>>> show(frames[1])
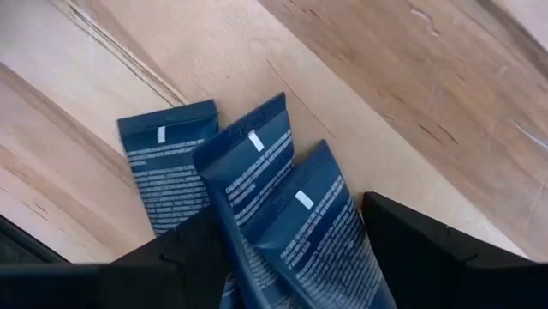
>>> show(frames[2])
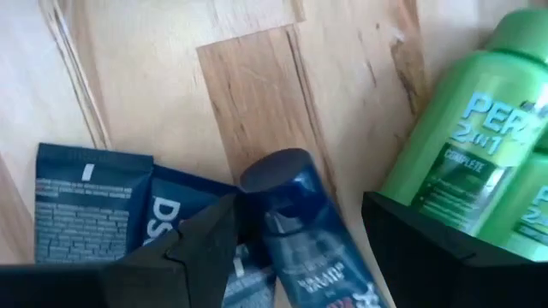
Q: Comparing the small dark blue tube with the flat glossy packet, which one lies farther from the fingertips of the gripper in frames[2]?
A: flat glossy packet
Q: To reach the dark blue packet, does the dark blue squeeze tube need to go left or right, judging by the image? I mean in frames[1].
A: left
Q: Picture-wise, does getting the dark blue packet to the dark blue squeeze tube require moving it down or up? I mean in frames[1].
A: down
